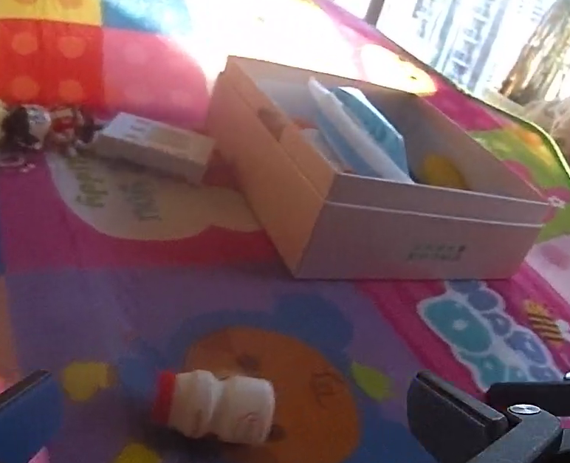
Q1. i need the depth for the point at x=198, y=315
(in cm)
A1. 26.6cm

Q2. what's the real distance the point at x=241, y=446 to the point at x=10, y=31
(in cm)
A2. 38.4cm

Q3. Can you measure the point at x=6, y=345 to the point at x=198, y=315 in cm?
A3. 9.5cm

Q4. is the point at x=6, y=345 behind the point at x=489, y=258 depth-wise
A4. Nope

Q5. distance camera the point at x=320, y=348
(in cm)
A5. 27.6cm

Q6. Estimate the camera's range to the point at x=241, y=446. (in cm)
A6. 21.0cm

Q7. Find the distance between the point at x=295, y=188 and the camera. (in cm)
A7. 31.7cm

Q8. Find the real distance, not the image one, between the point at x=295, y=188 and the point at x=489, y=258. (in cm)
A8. 16.1cm

